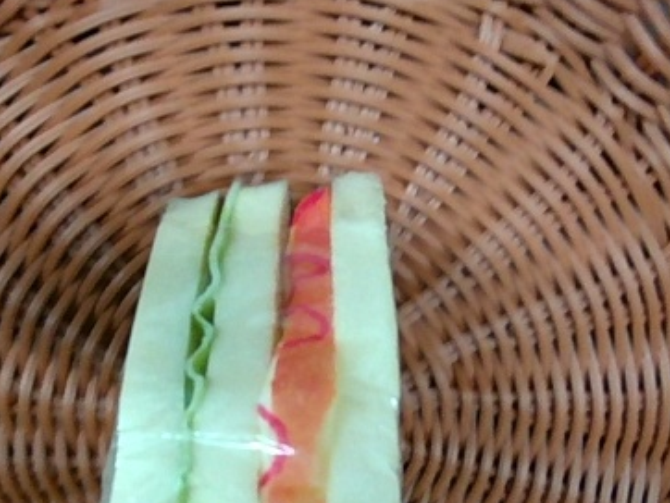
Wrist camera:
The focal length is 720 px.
How far back from the lens is the spot at pixel (391, 147)? No need to be exact. -> 18 centimeters, roughly.
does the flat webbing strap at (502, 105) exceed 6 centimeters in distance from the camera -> This image doesn't seem to have a flat webbing strap in it.
Camera-to-spot at pixel (334, 148) range? No need to be exact. -> I'd estimate 18 centimeters.
Does this frame include the sandwich? -> Yes.
